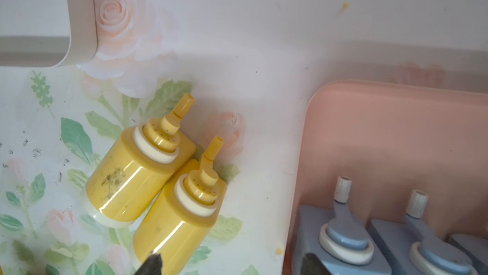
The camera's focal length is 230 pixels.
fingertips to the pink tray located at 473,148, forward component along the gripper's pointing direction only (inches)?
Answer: 4.4 inches
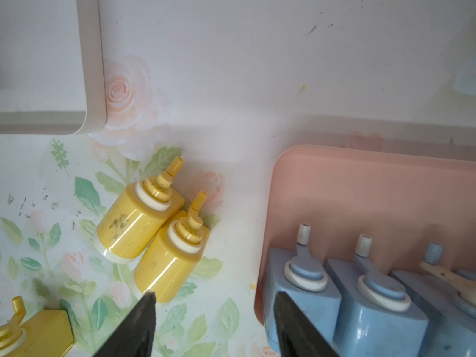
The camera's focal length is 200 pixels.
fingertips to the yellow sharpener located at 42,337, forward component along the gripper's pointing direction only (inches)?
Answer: 3.5 inches
